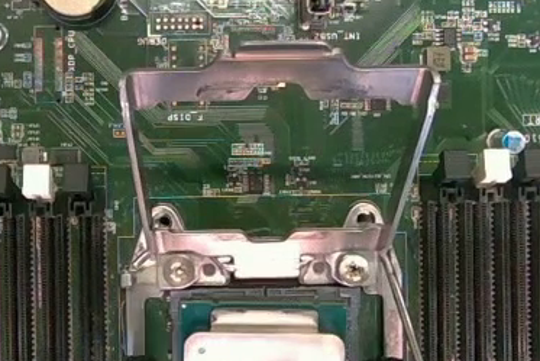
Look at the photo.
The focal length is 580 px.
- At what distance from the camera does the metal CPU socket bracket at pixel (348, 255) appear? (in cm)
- 15.3 cm
